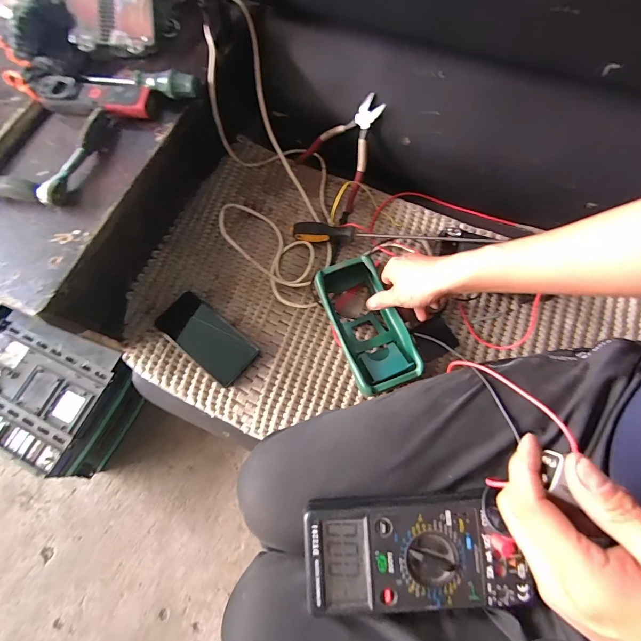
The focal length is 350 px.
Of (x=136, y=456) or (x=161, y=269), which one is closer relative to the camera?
(x=161, y=269)

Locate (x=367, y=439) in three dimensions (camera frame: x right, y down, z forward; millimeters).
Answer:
(47, 118, 347)

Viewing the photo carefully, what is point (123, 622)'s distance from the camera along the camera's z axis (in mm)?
743

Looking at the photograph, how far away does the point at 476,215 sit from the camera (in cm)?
63.9

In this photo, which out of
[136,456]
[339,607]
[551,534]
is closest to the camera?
[551,534]

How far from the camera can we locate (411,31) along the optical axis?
501 mm

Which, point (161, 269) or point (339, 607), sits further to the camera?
point (161, 269)

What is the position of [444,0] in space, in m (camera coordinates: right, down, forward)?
(0.159, -0.411, 0.449)

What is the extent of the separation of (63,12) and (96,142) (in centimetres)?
19.5

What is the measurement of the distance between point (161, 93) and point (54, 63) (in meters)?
0.155

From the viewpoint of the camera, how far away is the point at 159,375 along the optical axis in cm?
55.1

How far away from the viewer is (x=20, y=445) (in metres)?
0.705

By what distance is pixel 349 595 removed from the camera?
0.301 meters

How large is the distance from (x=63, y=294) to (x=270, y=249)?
0.312 metres

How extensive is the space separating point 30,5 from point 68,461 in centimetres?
77.0

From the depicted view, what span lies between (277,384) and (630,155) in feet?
1.935

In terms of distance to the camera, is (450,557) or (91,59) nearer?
(450,557)

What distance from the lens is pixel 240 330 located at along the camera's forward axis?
1.869ft

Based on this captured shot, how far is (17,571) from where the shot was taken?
779 millimetres

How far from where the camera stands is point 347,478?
335 millimetres

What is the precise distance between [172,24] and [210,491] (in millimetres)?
910

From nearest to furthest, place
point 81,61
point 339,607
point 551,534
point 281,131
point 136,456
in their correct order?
point 551,534 < point 339,607 < point 81,61 < point 281,131 < point 136,456

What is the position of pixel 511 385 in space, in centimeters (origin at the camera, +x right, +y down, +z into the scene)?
(18.9, 6.5, 34.7)
